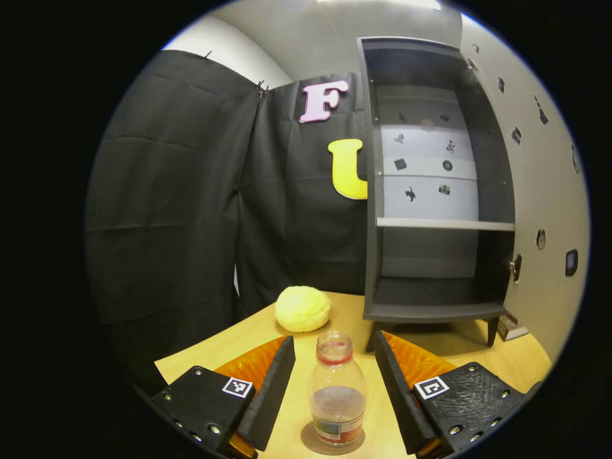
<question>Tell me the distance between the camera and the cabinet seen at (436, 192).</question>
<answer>58.1 cm</answer>
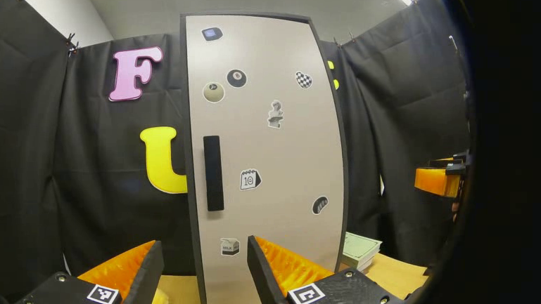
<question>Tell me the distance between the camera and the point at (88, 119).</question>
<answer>78.1 cm</answer>
